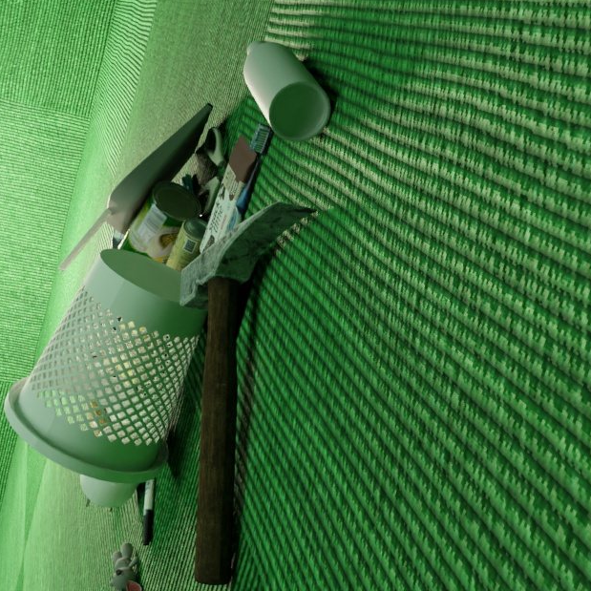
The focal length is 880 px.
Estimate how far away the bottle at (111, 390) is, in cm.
118.1
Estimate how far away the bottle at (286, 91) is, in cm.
79.7
